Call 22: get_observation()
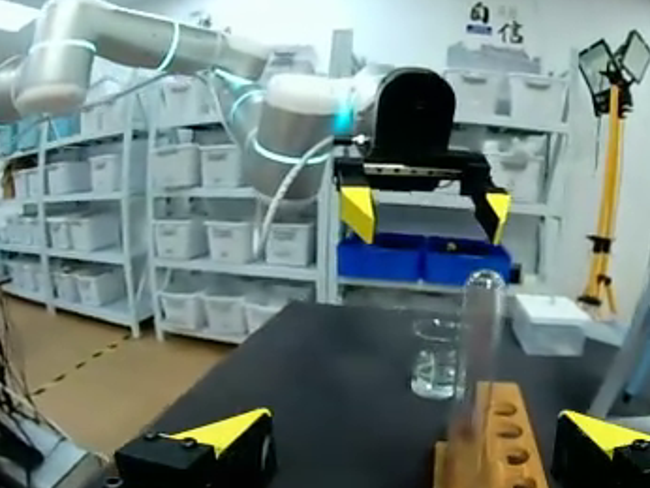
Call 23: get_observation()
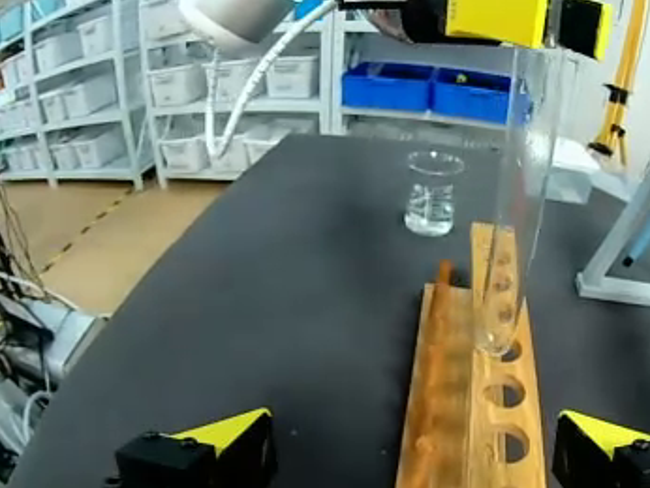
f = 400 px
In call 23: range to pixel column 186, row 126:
8.2ft
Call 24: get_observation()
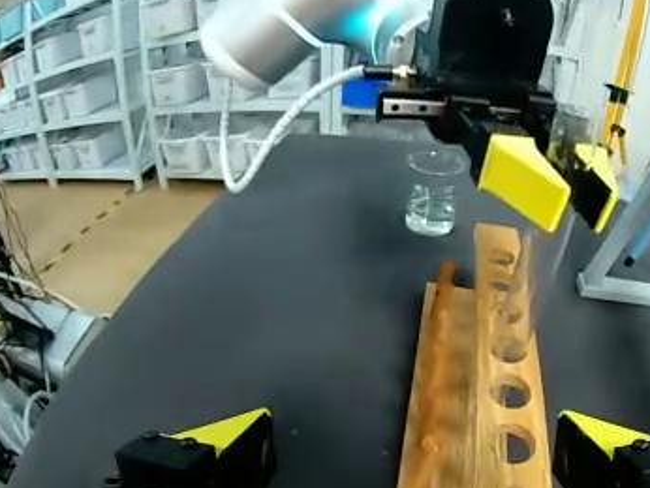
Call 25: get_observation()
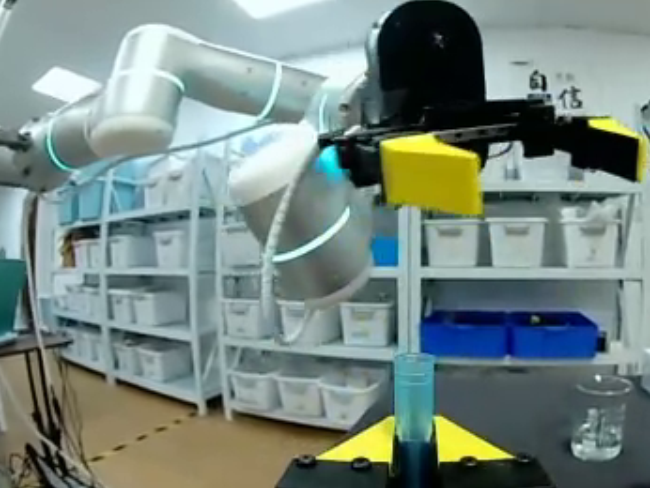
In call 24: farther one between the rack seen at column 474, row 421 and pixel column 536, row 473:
the rack seen at column 474, row 421
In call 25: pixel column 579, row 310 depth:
6.4ft
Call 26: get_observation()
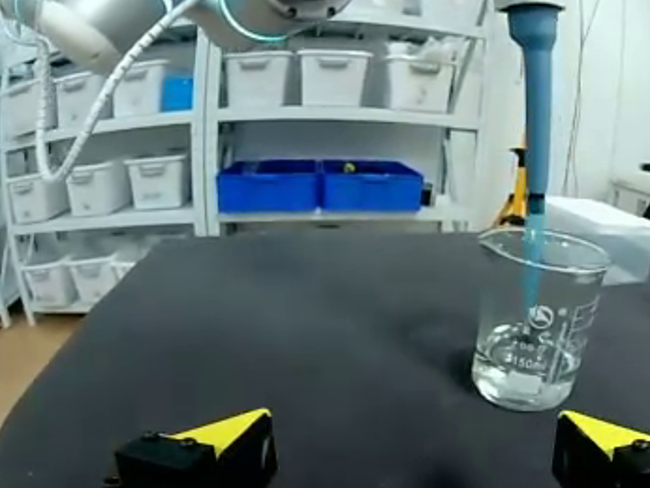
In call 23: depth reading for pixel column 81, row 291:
5.4ft
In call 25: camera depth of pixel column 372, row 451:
0.3ft
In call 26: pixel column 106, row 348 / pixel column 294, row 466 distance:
0.5ft
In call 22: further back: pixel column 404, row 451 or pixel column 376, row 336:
pixel column 376, row 336
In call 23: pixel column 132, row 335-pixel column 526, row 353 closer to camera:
pixel column 526, row 353
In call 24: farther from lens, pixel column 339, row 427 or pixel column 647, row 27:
pixel column 647, row 27
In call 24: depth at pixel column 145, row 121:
8.2ft
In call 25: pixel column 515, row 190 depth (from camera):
5.5ft
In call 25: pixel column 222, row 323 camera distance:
7.7ft
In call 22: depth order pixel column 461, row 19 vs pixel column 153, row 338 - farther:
pixel column 153, row 338
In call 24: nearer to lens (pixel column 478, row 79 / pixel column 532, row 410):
pixel column 532, row 410
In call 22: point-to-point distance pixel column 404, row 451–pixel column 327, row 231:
5.5ft
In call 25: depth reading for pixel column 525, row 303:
6.9ft
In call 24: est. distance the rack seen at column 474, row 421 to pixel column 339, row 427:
0.4ft
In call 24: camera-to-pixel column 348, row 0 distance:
0.9ft
